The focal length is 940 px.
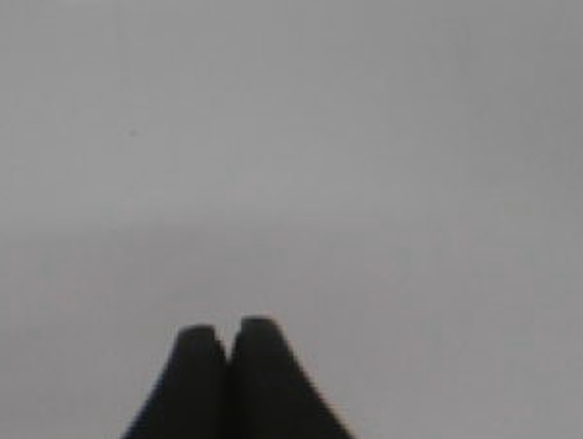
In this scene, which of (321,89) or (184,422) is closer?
(184,422)

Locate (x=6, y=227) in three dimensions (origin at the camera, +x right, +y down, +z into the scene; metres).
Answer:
(-0.063, 0.002, 0.208)

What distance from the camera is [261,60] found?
215 millimetres

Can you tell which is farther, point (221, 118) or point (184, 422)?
point (221, 118)

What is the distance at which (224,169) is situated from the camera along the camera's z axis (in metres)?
0.211

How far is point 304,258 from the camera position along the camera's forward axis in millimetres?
208

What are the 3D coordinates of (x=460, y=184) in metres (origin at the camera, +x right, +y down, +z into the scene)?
(0.037, -0.008, 0.211)

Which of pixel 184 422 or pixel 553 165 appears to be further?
pixel 553 165

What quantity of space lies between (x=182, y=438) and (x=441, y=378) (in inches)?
4.92

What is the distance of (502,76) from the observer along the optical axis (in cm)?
21.5

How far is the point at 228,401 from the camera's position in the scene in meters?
0.095

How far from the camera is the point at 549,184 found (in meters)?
0.211

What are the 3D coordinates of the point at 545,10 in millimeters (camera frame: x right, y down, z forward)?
(58, -48, 218)

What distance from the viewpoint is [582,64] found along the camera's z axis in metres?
0.216

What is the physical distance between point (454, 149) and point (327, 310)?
0.046 meters

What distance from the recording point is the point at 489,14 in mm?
218

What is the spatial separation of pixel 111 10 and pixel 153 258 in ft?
0.194

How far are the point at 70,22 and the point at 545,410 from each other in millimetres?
134

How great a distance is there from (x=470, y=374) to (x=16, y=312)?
9.8 cm

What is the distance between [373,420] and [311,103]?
0.228 feet

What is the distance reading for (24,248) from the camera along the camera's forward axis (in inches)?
8.15
